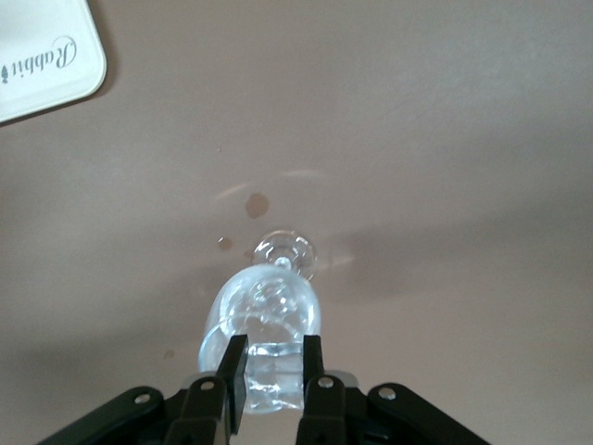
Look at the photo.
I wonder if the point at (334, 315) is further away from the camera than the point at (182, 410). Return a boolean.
true
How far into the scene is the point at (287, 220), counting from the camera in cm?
38.1 centimeters
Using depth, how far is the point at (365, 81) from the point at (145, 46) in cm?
22.2 centimeters
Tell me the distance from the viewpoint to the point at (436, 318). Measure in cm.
39.4 centimeters
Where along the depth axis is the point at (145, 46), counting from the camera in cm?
35.5 centimeters
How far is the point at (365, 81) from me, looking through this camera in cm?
35.1 centimeters
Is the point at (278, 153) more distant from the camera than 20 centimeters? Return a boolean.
true
